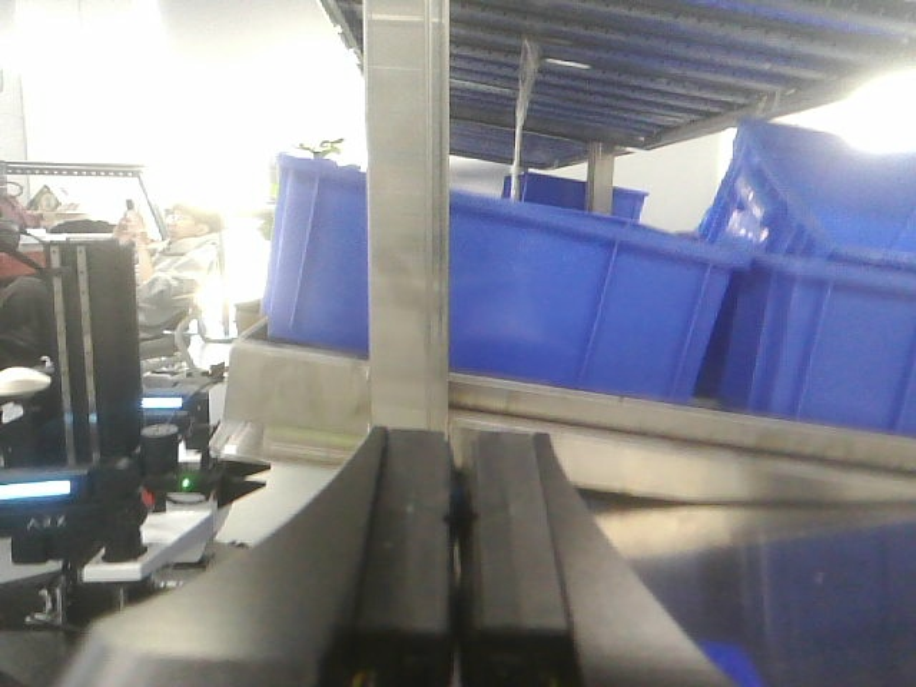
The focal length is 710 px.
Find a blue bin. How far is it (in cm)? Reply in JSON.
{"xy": [822, 344], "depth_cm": 65.1}
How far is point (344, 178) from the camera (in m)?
0.620
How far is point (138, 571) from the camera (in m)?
1.122
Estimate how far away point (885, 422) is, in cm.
66.2
